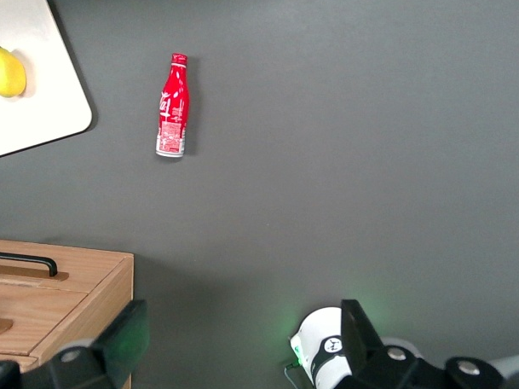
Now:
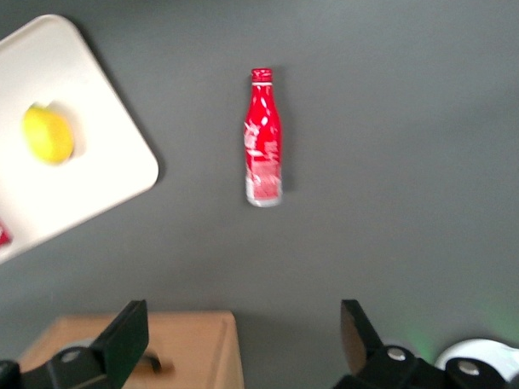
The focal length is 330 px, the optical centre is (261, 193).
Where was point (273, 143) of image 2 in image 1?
[180, 109]
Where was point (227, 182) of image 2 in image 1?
[144, 139]
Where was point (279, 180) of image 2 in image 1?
[181, 139]
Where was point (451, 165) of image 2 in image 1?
[315, 155]
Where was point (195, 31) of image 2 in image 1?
[137, 21]
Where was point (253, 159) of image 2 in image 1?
[163, 119]
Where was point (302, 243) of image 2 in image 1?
[197, 199]
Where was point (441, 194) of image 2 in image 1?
[306, 176]
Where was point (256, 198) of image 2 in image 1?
[161, 151]
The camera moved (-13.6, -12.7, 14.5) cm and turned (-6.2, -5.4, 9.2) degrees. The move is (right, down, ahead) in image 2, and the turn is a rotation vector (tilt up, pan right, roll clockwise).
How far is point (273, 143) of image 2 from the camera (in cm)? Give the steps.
Same point in image 1: (180, 109)
Lens distortion: small
With the camera's turn undone = (180, 109) rotated by (6.2, 5.4, -9.2) degrees = (195, 84)
Parallax in x = 195 - 273 = -78 px
Pixels from centre = 195 - 261 = -66 px
Depth = (focal length * move right - pixels from centre * move ahead) / parallax = (330 * (-13.6) - (-66) * 14.5) / (-78) = (-4488 - (-957)) / (-78) = -3531 / (-78) = 45.3 cm
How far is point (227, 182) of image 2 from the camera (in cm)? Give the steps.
Same point in image 1: (144, 139)
Lens distortion: small
With the camera's turn undone = (144, 139) rotated by (6.2, 5.4, -9.2) degrees = (166, 121)
Parallax in x = 166 - 227 = -61 px
Pixels from centre = 166 - 261 = -95 px
Depth = (focal length * move right - pixels from centre * move ahead) / parallax = (330 * (-13.6) - (-95) * 14.5) / (-61) = (-4488 - (-1377.5)) / (-61) = -3110.5 / (-61) = 51.0 cm
